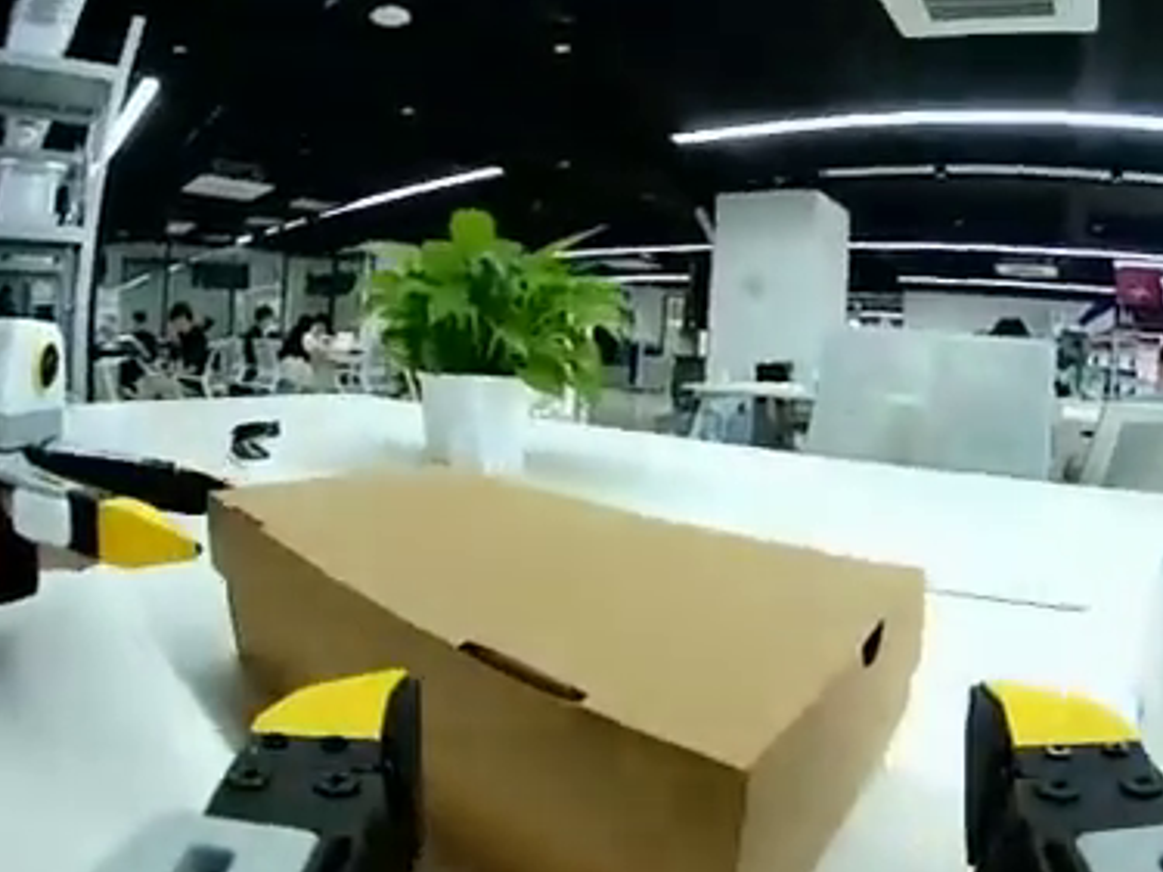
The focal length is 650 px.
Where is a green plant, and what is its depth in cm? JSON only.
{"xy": [479, 302], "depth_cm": 74.9}
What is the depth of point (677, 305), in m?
5.232
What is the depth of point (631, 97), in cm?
385.9
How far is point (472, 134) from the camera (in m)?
4.384
